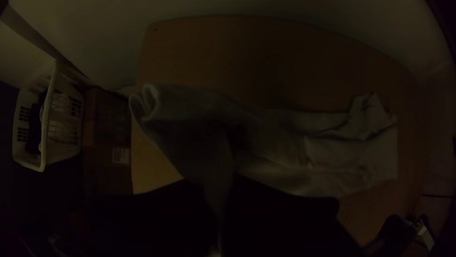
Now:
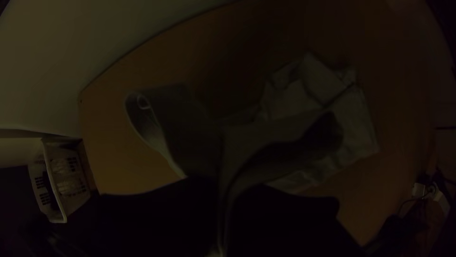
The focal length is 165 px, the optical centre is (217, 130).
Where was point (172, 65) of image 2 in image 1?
[289, 49]
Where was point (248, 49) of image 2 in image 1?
[344, 70]
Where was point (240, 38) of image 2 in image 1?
[339, 59]
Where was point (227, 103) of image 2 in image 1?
[329, 102]
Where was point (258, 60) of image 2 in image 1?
[349, 81]
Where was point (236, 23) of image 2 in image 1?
[337, 47]
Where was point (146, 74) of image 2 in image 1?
[260, 41]
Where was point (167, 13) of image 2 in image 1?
[294, 6]
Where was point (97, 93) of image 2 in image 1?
[183, 31]
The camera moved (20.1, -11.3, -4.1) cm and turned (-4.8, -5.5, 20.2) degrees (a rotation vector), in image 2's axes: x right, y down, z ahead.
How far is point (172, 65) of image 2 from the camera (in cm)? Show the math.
Match in image 1: (289, 49)
Lens distortion: too large to triangulate
Estimated depth ≈ 31.2 cm
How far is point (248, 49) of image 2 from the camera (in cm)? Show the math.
Match in image 1: (344, 70)
Lens distortion: too large to triangulate
Estimated depth ≈ 28.9 cm
